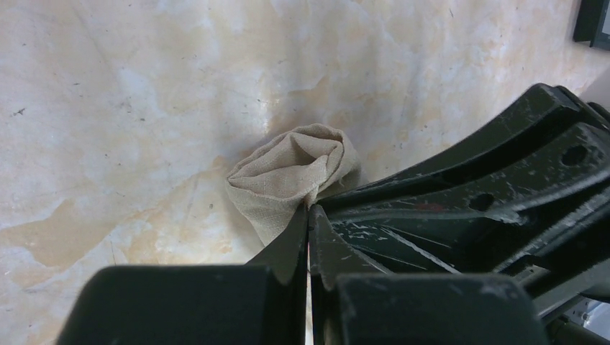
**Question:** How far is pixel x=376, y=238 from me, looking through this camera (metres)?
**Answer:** It's 0.150 meters away.

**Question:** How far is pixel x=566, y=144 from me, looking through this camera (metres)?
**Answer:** It's 0.111 meters away.

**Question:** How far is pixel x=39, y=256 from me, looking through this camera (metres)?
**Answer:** It's 0.141 meters away.

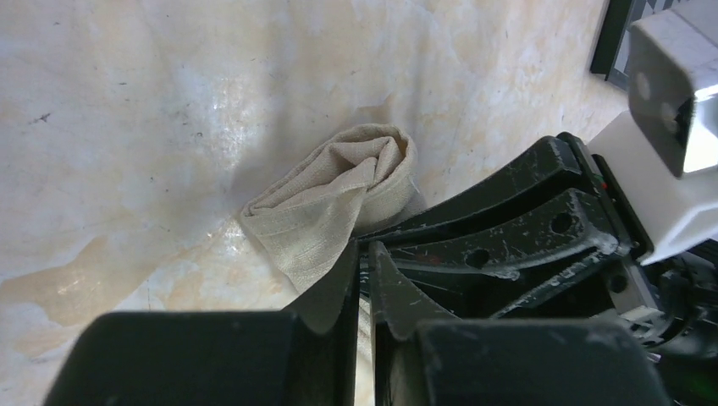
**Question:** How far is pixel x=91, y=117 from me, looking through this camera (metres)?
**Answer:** It's 0.113 meters away.

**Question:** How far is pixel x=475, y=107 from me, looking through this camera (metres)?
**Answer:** It's 0.257 meters away.

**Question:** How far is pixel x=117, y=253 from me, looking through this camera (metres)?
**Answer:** It's 0.129 meters away.

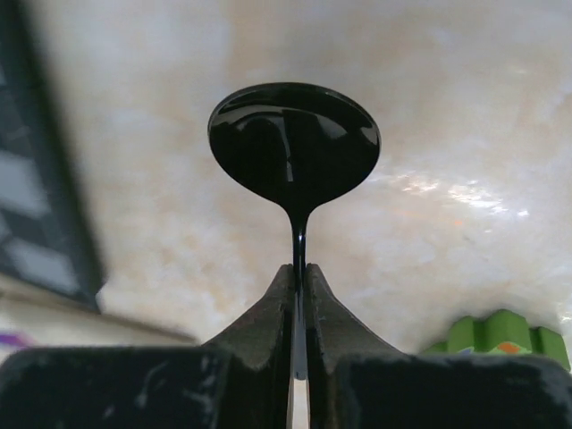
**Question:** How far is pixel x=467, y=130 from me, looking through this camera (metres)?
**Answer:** It's 0.132 meters away.

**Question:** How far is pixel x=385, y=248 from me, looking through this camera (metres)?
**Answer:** It's 0.181 meters away.

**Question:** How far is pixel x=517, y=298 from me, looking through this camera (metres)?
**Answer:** It's 0.176 meters away.

